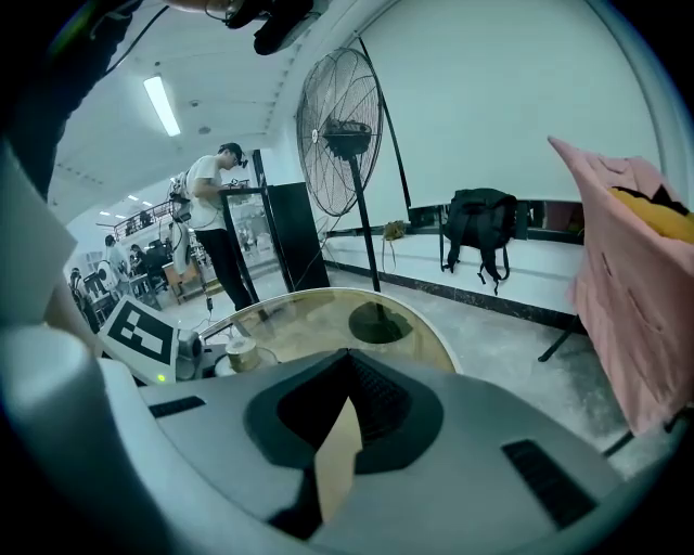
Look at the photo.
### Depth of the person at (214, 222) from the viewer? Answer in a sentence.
It's roughly 0.97 metres from the lens.

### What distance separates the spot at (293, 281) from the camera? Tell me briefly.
About 1.47 metres from the camera.

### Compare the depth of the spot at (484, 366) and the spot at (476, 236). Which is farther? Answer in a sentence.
It's the spot at (476, 236).

